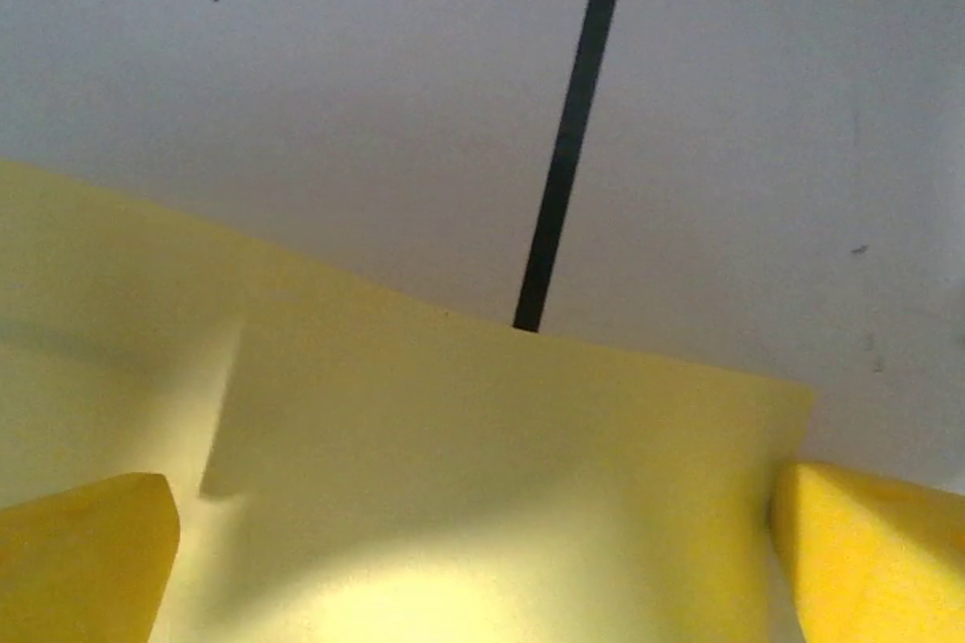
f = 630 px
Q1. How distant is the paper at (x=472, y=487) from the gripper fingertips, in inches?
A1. 0.1 inches

